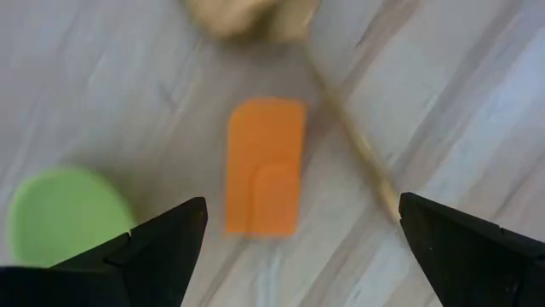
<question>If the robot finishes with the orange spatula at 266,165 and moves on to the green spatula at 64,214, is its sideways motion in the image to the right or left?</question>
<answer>left</answer>
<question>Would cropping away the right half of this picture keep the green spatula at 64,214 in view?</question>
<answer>yes</answer>
